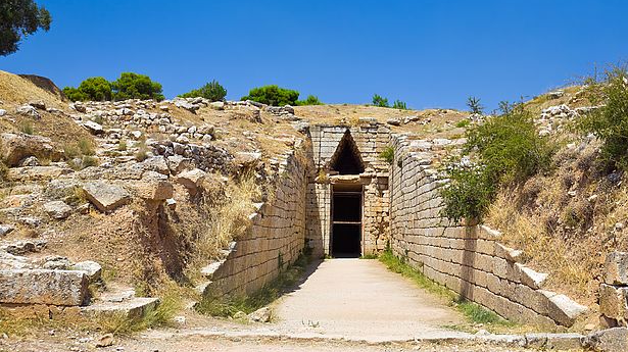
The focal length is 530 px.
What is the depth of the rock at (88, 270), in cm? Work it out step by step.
Edge pixels: (73, 263), (98, 281)
True span ≈ 33.9 cm
Span in the image = sqrt((98 - 73)^2 + (281 - 263)^2) = 31 px
Depth = focal length * true span / span in the image = 530 * 33.9 / 31 = 579.6 cm
